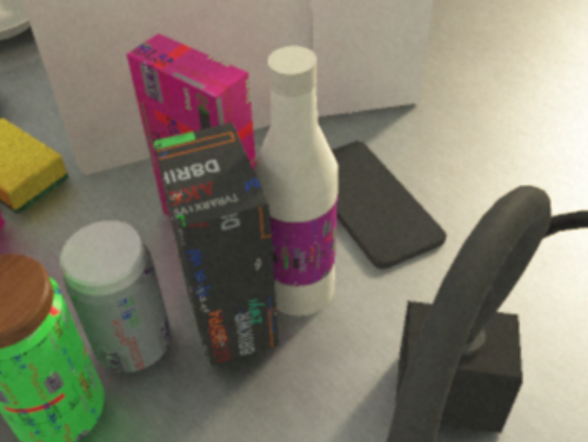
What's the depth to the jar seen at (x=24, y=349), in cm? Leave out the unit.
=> 40.8
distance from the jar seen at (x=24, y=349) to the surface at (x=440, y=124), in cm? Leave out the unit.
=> 49.2
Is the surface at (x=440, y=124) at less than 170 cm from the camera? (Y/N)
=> Y
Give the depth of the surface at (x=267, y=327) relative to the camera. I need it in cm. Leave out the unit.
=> 53.5
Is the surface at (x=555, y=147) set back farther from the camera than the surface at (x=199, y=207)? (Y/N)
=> Y
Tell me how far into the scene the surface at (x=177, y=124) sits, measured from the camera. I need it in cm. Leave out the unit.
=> 54.3
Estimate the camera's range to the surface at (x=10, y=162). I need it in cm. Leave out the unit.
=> 67.0
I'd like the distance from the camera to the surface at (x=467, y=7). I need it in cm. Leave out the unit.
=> 89.1
